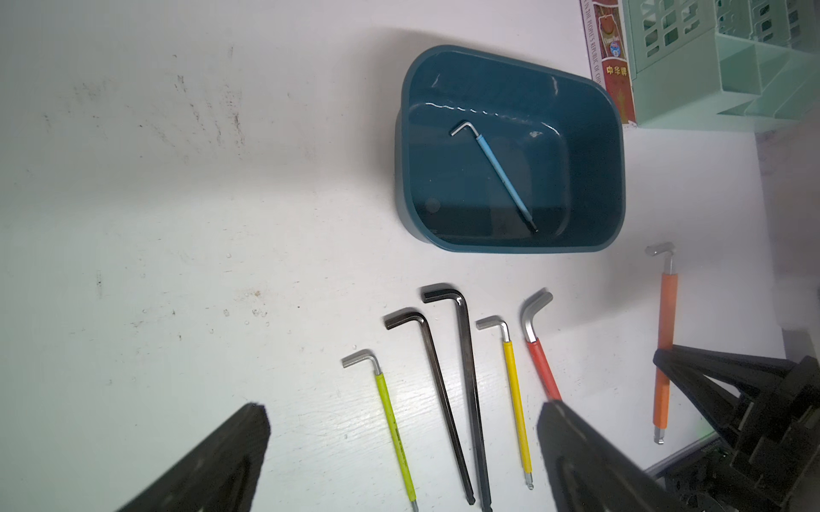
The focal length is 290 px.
1. Looking at this photo, what's the depth of the hex key seen at 405,315 (centimeters)? No need to be exact. Digits only.
28
2. Are the gripper and the hex key seen at 405,315 aligned to within 4.2 centimeters? Write 1 for yes and 0 for no.
0
